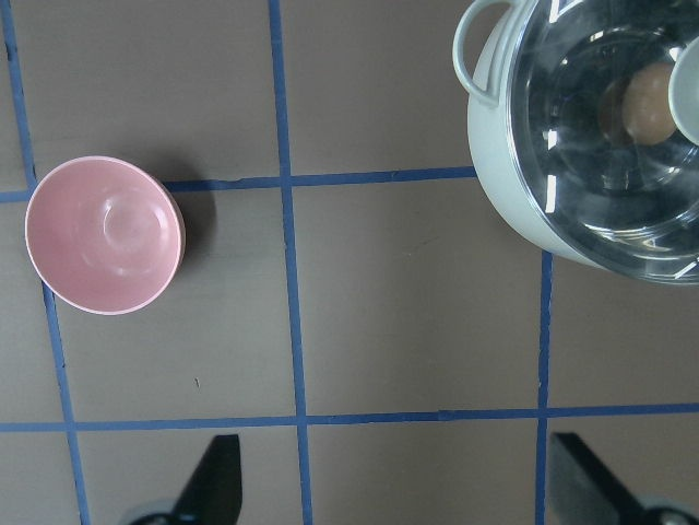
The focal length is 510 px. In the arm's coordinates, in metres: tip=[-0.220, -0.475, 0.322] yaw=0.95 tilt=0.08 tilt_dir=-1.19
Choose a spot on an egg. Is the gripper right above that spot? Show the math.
Egg: at (647, 117)
Going straight down, the gripper lands at: (379, 266)
Offset right in the picture ~ 0.201 m
Offset up in the picture ~ 0.126 m
Picture right, in the arm's axes = (cos(yaw), sin(yaw)) = (cos(0.95), sin(0.95)) = (0.582, 0.813)
Picture up, in the arm's axes = (-sin(yaw), cos(yaw)) = (-0.813, 0.582)
Move = offset right * picture right + offset up * picture up = 0.201 * (0.582, 0.813) + 0.126 * (-0.813, 0.582) = (0.015, 0.237) m
Target = tip + move = (-0.220, -0.475) + (0.015, 0.237) = (-0.205, -0.238) m
Length of the move = sqrt(0.015**2 + 0.237**2) = 0.237 m
Lined up (within 0.02 m)? 0.237 >= 0.02, so no
